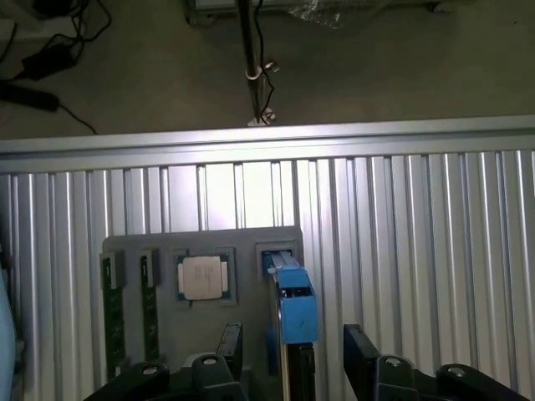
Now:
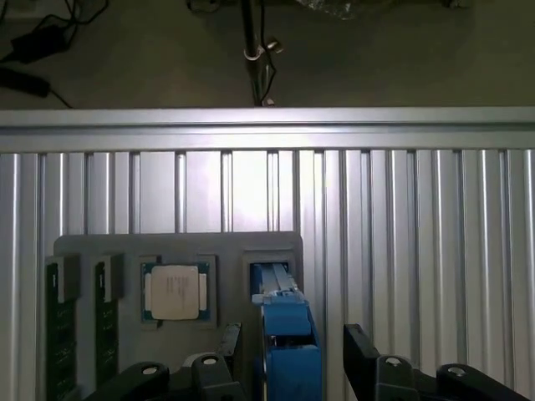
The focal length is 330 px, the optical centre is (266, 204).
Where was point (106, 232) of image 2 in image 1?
[143, 232]
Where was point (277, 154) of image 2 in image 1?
[279, 163]
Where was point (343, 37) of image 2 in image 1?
[334, 44]
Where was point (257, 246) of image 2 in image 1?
[266, 238]
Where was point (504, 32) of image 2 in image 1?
[485, 33]
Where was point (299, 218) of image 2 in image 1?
[299, 215]
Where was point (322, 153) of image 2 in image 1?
[316, 161]
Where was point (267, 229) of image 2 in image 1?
[274, 224]
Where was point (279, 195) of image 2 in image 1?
[282, 197]
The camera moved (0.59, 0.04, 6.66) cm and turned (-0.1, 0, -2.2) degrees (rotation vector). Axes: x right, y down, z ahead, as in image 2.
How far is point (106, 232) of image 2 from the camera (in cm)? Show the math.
Match in image 1: (143, 232)
Lens distortion: small
Corrected for the turn = (143, 232) rotated by (0.1, 0, 2.2) degrees = (142, 227)
Disparity in x = 142 - 106 = 36 px
Pixels from centre = 142 - 266 = -124 px
Depth = (focal length · move right - pixels from centre · move ahead) / disparity = (330 · 0.59 - (-124) · 6.66) / 36 = (194.7 - (-825.84)) / 36 = 1020.54 / 36 = 28.3 cm
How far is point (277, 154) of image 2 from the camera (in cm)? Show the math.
Match in image 1: (279, 163)
Lens distortion: small
Corrected for the turn = (279, 163) rotated by (0.1, 0, 2.2) degrees = (281, 163)
Disparity in y = 163 - 154 = 9 px, too small to triangulate
Depth ≈ 28.3 cm
